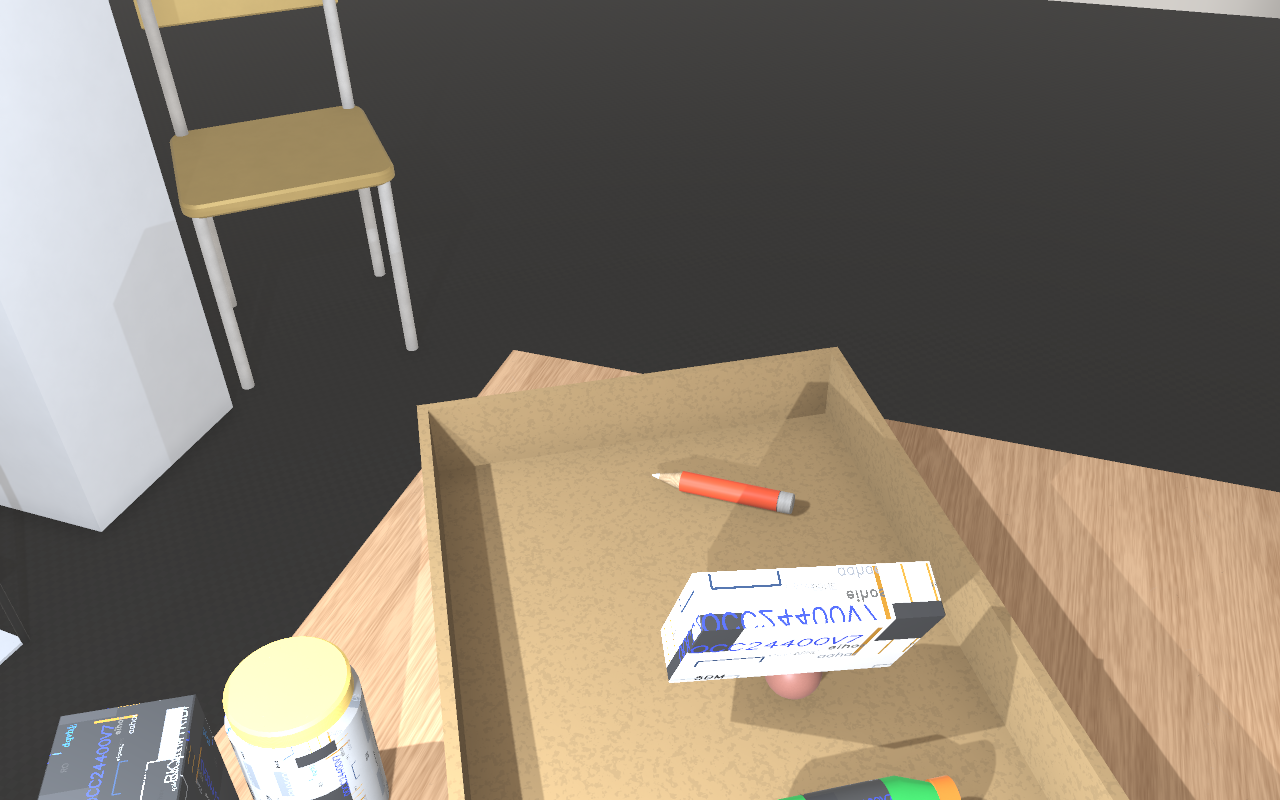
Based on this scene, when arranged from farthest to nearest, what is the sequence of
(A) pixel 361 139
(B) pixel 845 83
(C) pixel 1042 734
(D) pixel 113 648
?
1. (B) pixel 845 83
2. (A) pixel 361 139
3. (D) pixel 113 648
4. (C) pixel 1042 734

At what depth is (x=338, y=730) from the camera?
653mm

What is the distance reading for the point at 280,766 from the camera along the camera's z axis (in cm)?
64.3

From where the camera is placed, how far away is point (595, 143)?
3.521 m

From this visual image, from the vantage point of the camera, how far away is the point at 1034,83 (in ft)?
12.673

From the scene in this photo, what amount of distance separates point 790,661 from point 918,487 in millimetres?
210

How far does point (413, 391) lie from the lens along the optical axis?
245.2 cm

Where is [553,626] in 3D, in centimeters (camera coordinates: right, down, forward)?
(-6.9, 18.0, 86.4)

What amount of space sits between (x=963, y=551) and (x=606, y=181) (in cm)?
261.7

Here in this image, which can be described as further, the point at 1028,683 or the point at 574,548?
the point at 574,548

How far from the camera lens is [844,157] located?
11.154ft

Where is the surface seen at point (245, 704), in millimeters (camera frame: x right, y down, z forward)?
(-235, 181, 647)

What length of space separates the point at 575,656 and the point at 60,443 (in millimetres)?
1513

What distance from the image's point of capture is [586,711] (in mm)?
798

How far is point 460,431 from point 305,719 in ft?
1.290

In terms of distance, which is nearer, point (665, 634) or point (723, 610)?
point (723, 610)

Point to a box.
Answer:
[798,620]

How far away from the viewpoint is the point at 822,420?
1069mm
